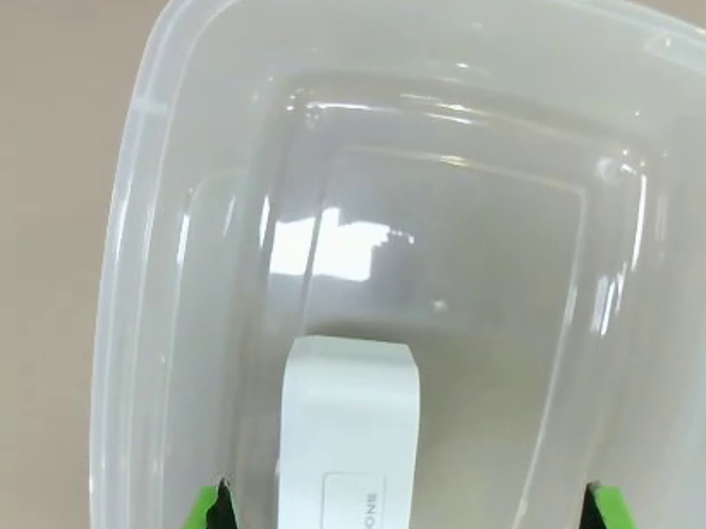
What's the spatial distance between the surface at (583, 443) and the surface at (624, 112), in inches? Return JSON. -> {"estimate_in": 6.0}
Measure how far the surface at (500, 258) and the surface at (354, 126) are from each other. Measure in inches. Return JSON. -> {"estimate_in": 3.4}
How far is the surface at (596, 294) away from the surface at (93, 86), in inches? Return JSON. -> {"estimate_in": 9.9}
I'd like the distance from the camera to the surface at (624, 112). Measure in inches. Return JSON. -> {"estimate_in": 9.7}
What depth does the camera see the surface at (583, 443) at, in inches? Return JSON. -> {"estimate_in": 10.7}
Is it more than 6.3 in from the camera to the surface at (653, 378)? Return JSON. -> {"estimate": true}
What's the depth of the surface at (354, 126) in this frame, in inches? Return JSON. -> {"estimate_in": 10.4}
